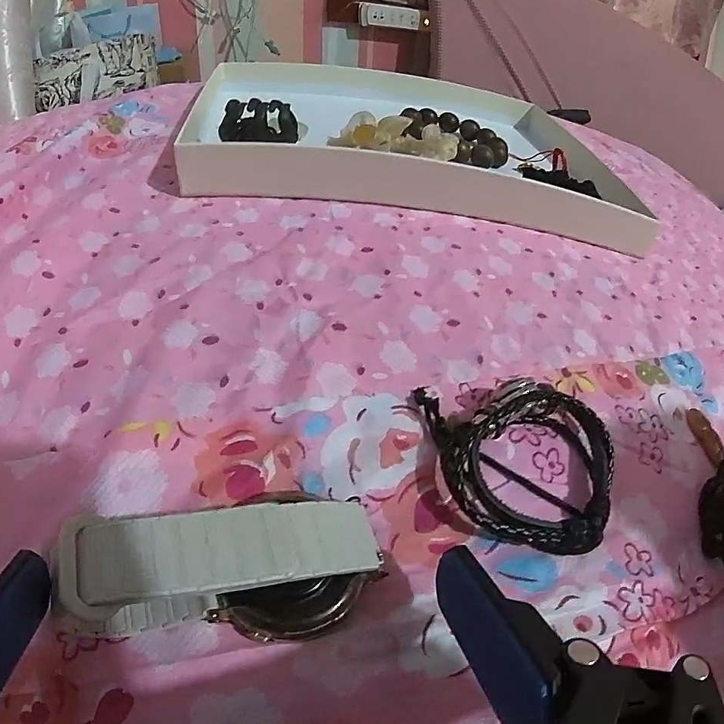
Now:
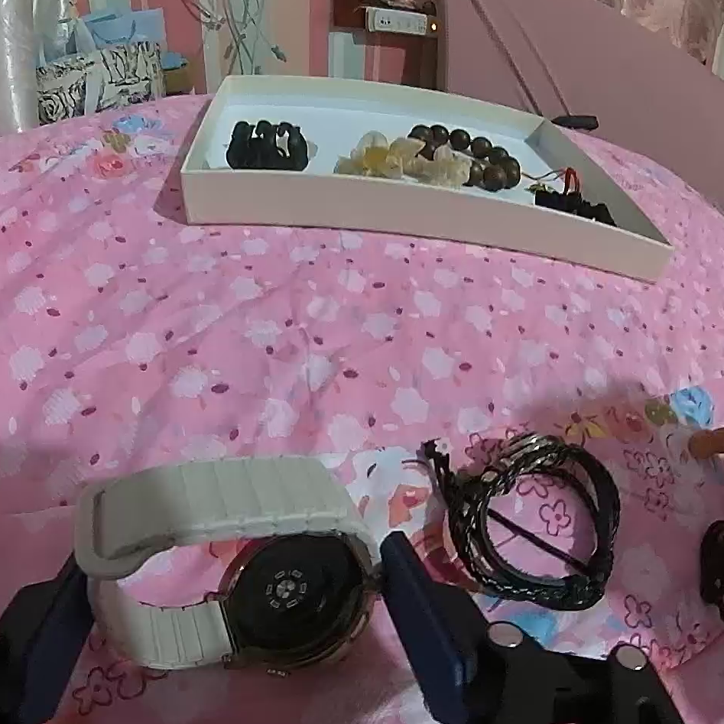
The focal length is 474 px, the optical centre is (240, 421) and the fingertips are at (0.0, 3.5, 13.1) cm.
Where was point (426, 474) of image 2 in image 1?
[416, 420]
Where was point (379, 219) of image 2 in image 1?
[368, 190]
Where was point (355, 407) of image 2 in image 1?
[344, 357]
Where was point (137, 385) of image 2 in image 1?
[129, 339]
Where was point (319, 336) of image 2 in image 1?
[308, 293]
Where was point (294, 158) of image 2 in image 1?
[285, 134]
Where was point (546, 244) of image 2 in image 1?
[533, 216]
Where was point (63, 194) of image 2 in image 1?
[59, 172]
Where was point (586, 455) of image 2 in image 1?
[578, 405]
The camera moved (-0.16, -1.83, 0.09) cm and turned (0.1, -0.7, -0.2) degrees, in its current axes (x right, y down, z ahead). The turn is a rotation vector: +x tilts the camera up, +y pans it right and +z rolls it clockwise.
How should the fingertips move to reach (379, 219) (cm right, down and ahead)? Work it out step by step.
In image 1: (368, 190)
Lens distortion: too large to triangulate
Depth by eye: about 23.5 cm
Right of the camera: about 7.6 cm
Down from the camera: about -11.1 cm
Offset = (right, down, depth) - fingertips = (7.6, -11.1, 23.5) - (0.0, 3.5, 13.1) = (7.6, -14.6, 10.4) cm
Between the fingers? no
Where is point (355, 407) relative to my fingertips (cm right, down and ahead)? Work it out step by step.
In image 1: (344, 357)
Lens distortion: small
Corrected for the turn = (344, 357) rotated by (-0.1, 0.7, 0.2) degrees = (350, 358)
Parallax in y = 358 - 407 = -49 px
Pixels from centre = 358 - 421 = -63 px
Depth = (focal length * move down - pixels from centre * move ahead) / parallax = (474 * (-1.83) - (-63) * 0.09) / (-49) = (-867.42 - (-5.67)) / (-49) = -861.75 / (-49) = 17.6 cm
Right of the camera = (x - centre x) * depth / focal length = (355 - 240) * 17.6 / 474 = 4.3 cm
Down from the camera = (y - centre y) * depth / focal length = (407 - 421) * 17.6 / 474 = -0.5 cm
Offset = (right, down, depth) - fingertips = (4.3, -0.5, 17.6) - (0.0, 3.5, 13.1) = (4.3, -4.0, 4.5) cm
Between the fingers? no
